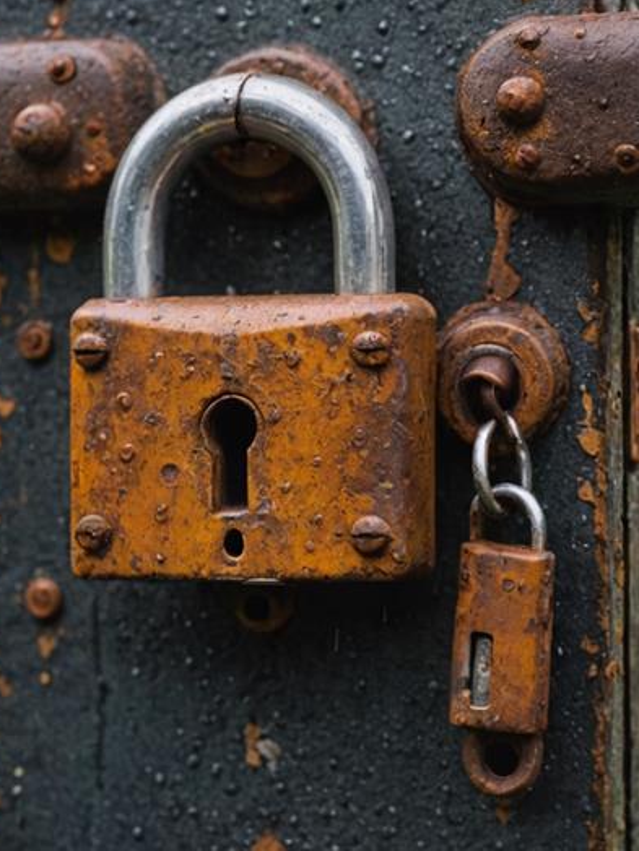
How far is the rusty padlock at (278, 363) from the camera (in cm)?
62.3
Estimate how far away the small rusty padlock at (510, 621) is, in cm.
61.7
